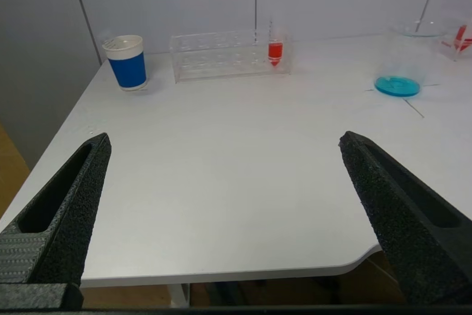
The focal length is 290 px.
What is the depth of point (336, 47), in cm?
68.4
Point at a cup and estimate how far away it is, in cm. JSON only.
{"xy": [123, 48], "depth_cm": 55.0}
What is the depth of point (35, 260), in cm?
6.7
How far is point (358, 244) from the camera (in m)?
0.298
